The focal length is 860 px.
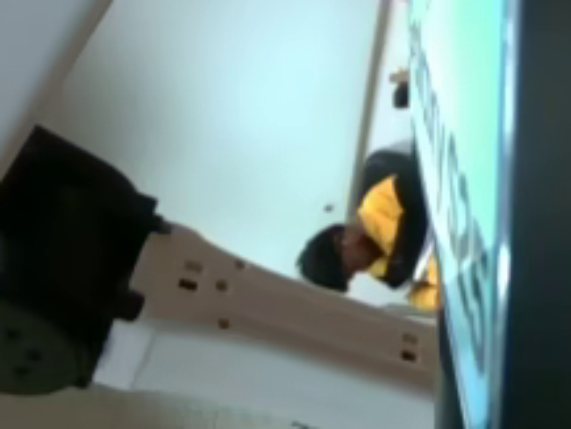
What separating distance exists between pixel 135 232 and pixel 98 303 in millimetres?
39

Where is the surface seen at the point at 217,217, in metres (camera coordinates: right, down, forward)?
(-0.222, 0.008, 3.103)

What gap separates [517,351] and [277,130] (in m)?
2.848

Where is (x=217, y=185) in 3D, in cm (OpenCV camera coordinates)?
(-21.7, -10.1, 303.2)

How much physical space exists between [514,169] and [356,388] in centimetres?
35.4

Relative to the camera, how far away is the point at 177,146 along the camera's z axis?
117.47 inches

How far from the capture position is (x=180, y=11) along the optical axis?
8.954ft

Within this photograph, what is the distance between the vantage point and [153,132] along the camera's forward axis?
2.970m

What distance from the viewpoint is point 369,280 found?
257.8 centimetres

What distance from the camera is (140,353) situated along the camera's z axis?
0.373 metres

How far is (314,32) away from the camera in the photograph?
8.788ft

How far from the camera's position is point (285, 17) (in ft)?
8.767

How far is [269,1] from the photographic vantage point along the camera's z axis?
2657mm

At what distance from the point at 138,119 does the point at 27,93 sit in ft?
8.856

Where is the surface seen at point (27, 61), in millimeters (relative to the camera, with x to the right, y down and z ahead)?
(-79, -49, 291)

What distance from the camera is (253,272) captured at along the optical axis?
39.8 cm
